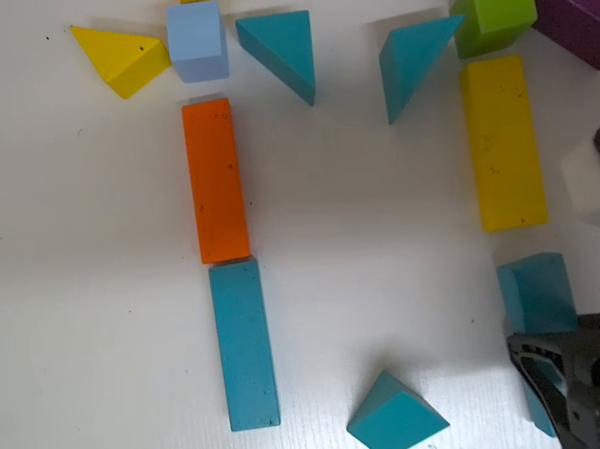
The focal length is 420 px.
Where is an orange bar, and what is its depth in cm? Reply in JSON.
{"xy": [208, 118], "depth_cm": 25.0}
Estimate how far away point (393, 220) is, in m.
0.25
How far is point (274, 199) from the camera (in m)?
0.26
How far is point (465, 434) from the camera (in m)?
0.25
